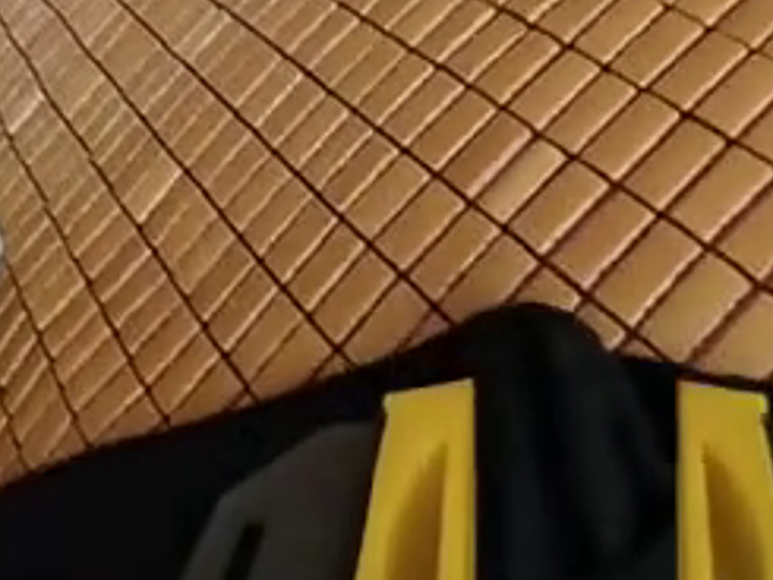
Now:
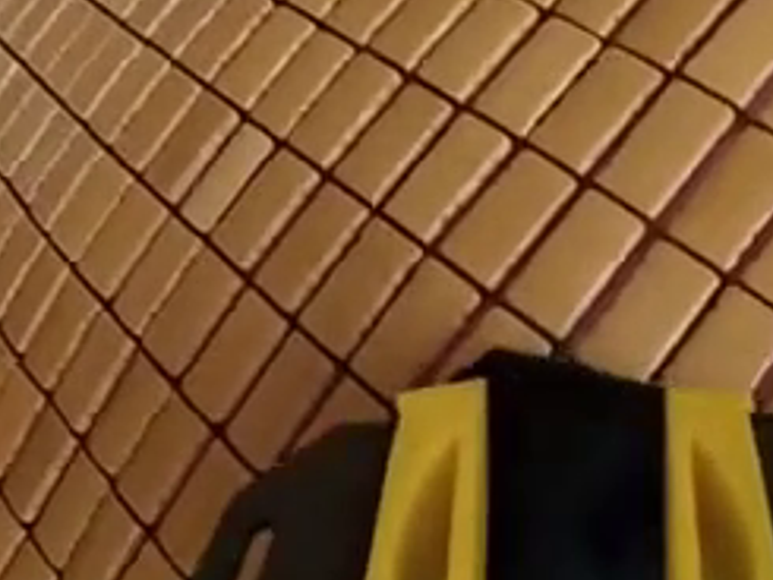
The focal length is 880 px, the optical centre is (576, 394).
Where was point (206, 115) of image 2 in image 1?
[504, 132]
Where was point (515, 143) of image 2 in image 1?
[772, 174]
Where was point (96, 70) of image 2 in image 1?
[388, 85]
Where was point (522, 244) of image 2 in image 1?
out of view
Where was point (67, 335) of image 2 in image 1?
[363, 298]
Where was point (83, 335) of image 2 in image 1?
[379, 299]
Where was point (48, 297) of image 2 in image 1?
[343, 266]
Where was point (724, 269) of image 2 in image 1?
out of view
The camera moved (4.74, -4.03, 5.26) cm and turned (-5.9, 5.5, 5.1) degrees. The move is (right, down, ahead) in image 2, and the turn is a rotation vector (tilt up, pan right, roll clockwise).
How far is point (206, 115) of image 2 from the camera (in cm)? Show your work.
In image 1: (504, 132)
Lens distortion: too large to triangulate
Depth by eye ~ 25.4 cm
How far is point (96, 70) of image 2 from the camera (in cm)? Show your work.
In image 1: (388, 85)
Lens distortion: too large to triangulate
Depth by eye ~ 27.8 cm
